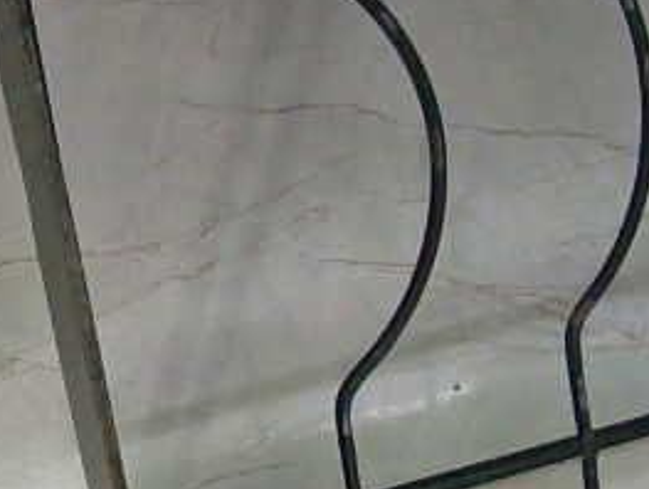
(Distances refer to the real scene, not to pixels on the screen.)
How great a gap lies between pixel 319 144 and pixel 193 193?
21mm

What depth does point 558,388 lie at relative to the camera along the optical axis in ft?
0.572

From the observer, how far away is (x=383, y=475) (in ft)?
0.543

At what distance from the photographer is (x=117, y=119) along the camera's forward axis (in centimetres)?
13.9

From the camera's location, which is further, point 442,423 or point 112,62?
point 442,423

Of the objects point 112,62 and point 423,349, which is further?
point 423,349

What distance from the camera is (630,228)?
0.174 metres

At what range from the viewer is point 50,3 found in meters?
0.133

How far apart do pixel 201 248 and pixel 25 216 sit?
0.027 meters

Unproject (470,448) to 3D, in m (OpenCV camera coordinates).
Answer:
(0.024, 0.035, 0.170)

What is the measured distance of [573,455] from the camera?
178 millimetres

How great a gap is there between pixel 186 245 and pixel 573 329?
70 mm

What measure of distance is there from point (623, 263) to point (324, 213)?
55 millimetres

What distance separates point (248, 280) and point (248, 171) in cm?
1.7

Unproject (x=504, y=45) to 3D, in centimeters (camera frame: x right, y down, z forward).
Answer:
(2.8, -3.1, 15.9)

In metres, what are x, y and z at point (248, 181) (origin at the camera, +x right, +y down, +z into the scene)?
(-0.012, -0.010, 0.148)

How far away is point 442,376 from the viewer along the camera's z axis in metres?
0.166

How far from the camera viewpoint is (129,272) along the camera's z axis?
0.144 m

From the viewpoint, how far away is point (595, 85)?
16.6cm

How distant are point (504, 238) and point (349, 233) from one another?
27 millimetres
